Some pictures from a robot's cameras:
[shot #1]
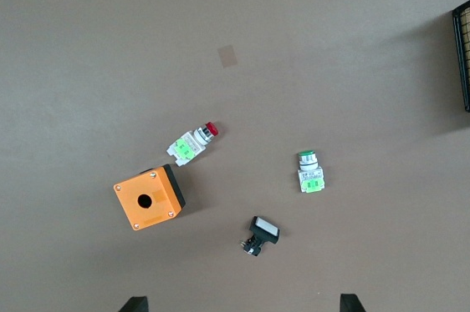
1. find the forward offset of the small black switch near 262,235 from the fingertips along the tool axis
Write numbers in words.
Thirty-six centimetres
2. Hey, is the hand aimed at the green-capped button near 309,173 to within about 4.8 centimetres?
No
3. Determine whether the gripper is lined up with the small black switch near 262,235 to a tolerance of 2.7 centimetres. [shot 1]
No
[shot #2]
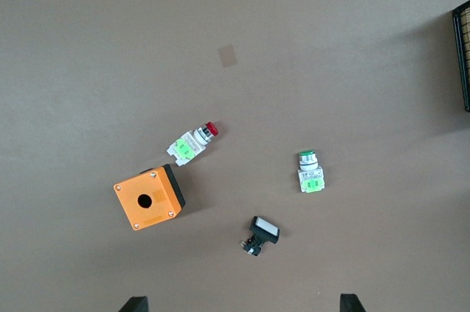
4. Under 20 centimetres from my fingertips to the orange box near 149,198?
No
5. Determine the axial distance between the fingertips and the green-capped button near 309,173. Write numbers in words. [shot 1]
Thirty-five centimetres
